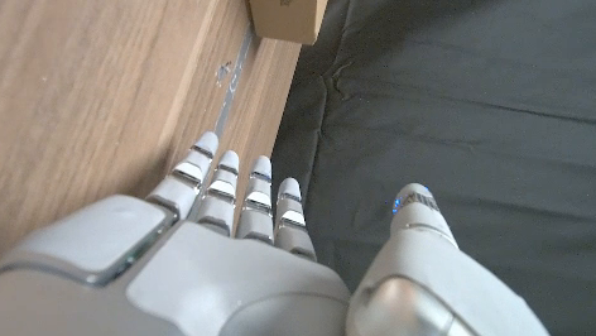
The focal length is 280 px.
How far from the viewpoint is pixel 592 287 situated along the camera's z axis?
48.7 cm

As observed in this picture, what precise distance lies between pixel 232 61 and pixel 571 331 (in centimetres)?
64.3

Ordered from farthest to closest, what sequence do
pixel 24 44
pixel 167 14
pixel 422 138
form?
pixel 422 138
pixel 167 14
pixel 24 44

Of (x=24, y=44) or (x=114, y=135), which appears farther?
(x=114, y=135)

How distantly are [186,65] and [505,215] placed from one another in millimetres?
563

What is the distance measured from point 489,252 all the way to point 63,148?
593 mm

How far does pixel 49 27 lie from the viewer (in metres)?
0.10

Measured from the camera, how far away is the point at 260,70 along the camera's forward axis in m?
0.36

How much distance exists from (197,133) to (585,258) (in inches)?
25.47

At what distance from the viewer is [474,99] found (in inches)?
22.09

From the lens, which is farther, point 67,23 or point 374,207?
point 374,207

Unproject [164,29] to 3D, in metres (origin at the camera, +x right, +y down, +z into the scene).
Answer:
(-0.081, -0.077, 0.168)

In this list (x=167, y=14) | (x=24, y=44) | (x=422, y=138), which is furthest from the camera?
(x=422, y=138)

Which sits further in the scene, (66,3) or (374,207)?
(374,207)

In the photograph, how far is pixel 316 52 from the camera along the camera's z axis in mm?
621

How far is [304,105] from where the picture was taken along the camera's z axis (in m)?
0.59

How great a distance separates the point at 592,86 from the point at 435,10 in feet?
1.03

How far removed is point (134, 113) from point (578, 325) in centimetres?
68.9

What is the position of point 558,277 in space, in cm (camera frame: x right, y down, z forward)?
(43.5, 17.0, 49.1)

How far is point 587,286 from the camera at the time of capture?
48.7 cm

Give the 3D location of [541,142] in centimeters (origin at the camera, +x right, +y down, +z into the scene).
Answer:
(44.2, -4.3, 53.8)

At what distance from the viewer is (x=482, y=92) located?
0.56m

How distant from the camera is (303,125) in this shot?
0.57 m
